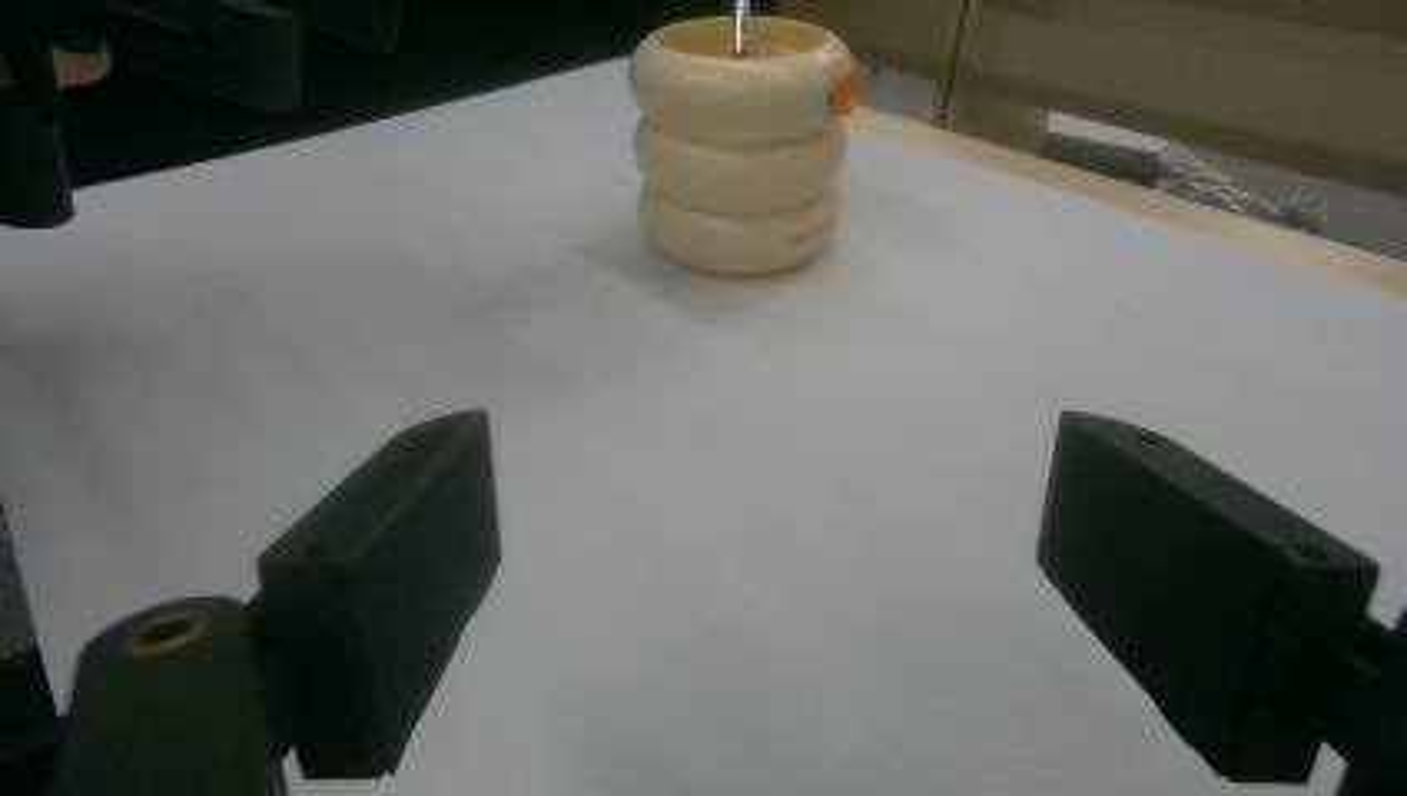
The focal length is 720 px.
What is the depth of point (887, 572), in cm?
21.9
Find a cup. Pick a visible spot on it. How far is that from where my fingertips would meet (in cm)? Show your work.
Where the fingertips would meet: pixel (758, 453), depth ≈ 11.2 cm
Cup: pixel (741, 140), depth ≈ 30.4 cm
Forward = object depth − fingertip depth = 30.4 − 11.2 = 19.2 cm
Right of the fingertips ≈ 0.8 cm
Down from the fingertips ≈ -11.8 cm
Straight-line distance = √(forward² + right² + down²) = √(19.2² + 0.8² + (-11.8)²) = 22.6 cm
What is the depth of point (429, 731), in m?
0.182
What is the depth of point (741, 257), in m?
0.336
